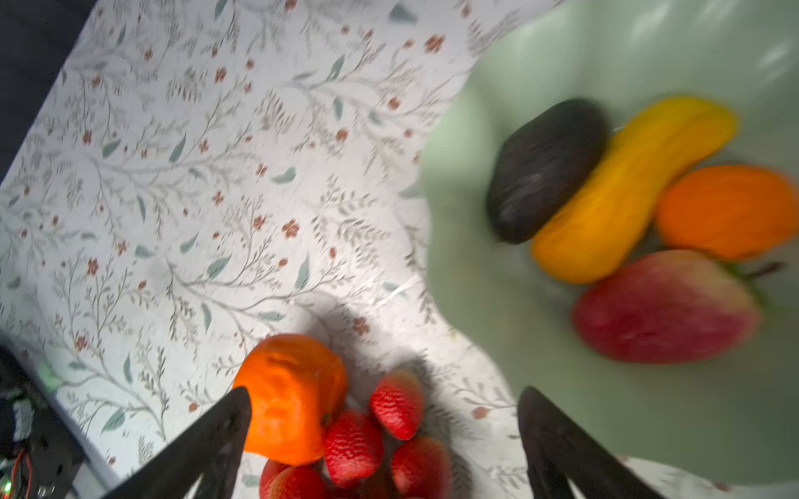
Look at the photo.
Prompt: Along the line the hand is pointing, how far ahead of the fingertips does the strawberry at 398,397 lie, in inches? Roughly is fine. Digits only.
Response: 2

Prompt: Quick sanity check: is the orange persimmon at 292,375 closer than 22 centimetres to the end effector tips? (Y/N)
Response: Y

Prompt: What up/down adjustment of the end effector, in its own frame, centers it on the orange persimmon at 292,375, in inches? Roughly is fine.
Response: down 2

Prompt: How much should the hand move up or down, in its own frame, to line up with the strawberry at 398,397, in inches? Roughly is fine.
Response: down 3

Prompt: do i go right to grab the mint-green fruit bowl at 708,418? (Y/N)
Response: Y

